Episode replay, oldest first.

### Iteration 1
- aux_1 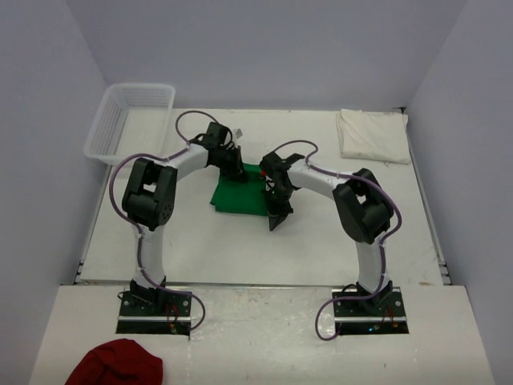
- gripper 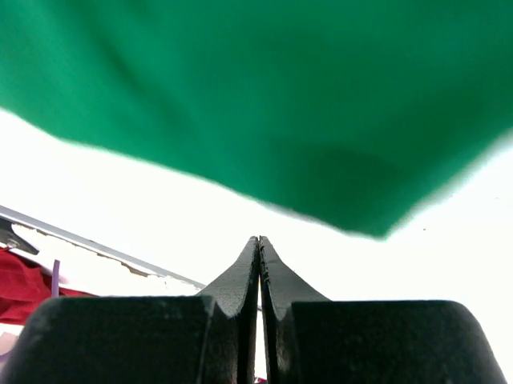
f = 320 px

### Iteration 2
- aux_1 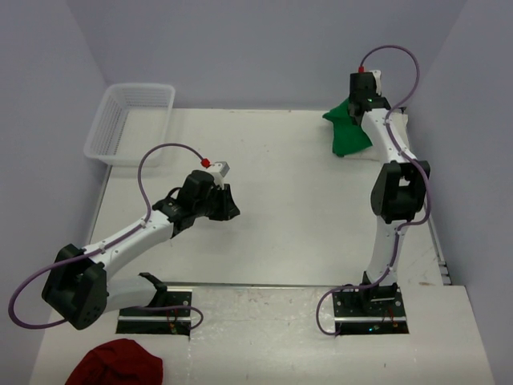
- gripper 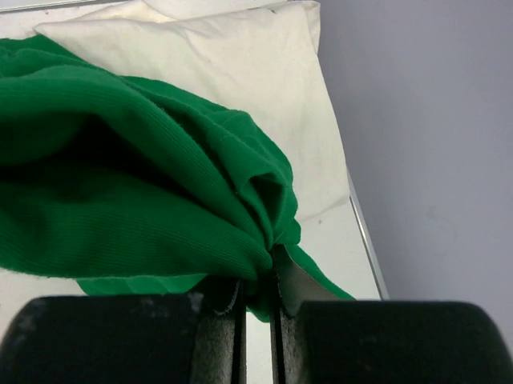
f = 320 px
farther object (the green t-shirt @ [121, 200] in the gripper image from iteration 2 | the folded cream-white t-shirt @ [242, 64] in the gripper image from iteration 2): The folded cream-white t-shirt
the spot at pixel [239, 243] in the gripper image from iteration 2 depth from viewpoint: 100 mm
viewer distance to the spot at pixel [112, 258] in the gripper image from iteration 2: 90 mm
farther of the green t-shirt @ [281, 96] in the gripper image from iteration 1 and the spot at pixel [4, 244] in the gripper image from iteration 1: The spot at pixel [4, 244] in the gripper image from iteration 1
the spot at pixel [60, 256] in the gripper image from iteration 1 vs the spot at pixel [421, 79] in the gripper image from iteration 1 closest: The spot at pixel [421, 79] in the gripper image from iteration 1
